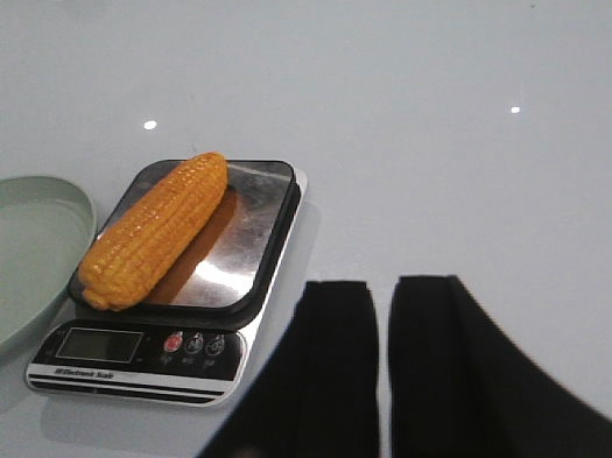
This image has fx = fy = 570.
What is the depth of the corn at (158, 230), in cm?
38.9
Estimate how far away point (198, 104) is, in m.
0.623
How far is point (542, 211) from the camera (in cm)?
44.3
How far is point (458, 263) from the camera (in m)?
0.416
